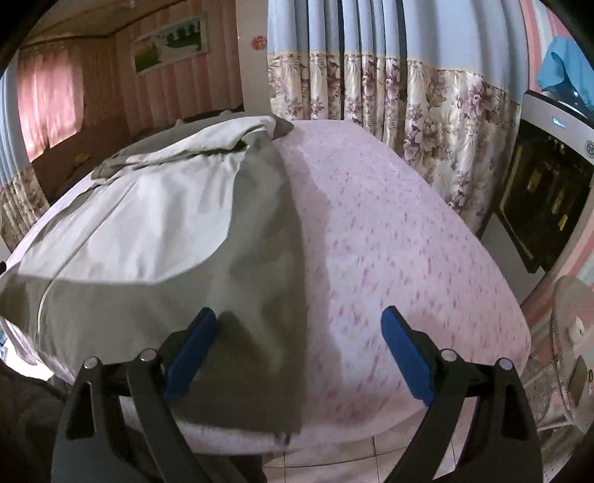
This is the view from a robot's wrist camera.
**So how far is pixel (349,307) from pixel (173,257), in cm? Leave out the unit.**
15.6

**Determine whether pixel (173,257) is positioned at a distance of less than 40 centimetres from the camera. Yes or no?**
Yes.

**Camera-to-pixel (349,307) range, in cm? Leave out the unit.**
15.0

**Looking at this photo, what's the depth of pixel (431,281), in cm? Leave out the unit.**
16.0

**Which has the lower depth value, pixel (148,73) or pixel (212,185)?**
pixel (212,185)

